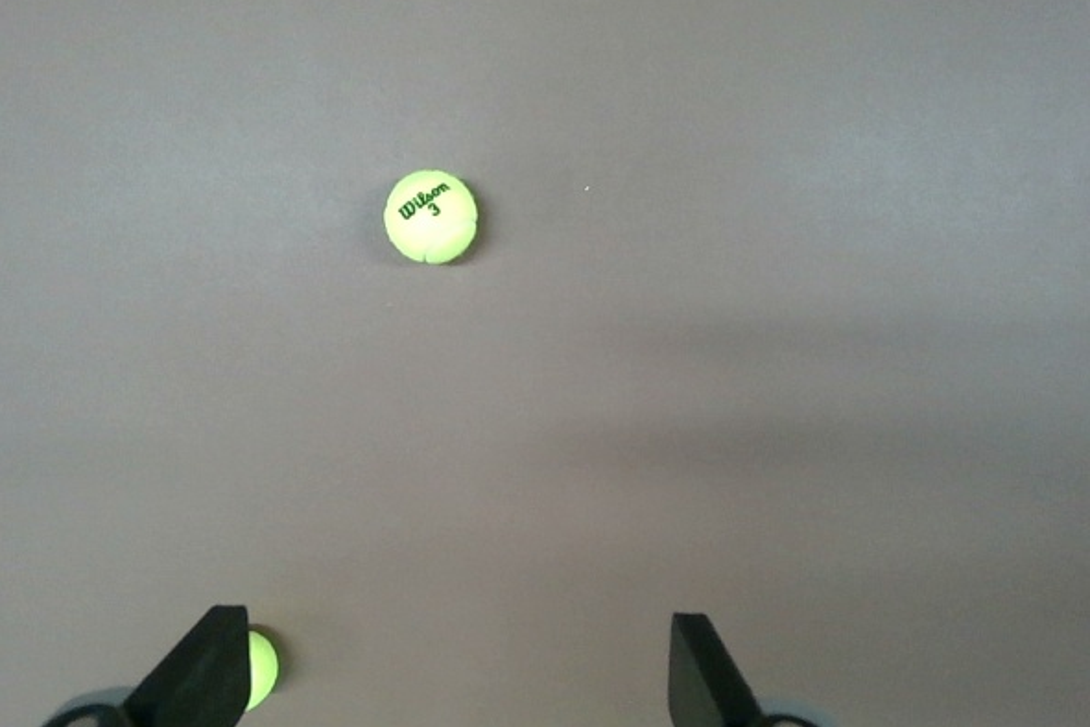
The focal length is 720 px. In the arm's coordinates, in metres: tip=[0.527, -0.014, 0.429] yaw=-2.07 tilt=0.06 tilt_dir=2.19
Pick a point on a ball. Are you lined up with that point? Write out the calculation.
Ball: pixel (432, 213)
Spot straight below the gripper: (508, 380)
Offset right in the image ≈ -0.050 m
Offset up in the image ≈ 0.131 m
Image right, in the arm's axes = (cos(yaw), sin(yaw)) = (cos(-2.07), sin(-2.07)) = (-0.479, -0.878)
Image up, in the arm's axes = (-sin(yaw), cos(yaw)) = (0.878, -0.479)
Move = offset right * image right + offset up * image up = -0.050 * (-0.479, -0.878) + 0.131 * (0.878, -0.479) = (0.139, -0.019) m
New position = tip + move = (0.527, -0.014) + (0.139, -0.019) = (0.666, -0.033) m
Length of the move = sqrt(0.139^2 + (-0.019)^2) = 0.140 m
Lined up (within 0.02 m)? 0.140 >= 0.02, so no
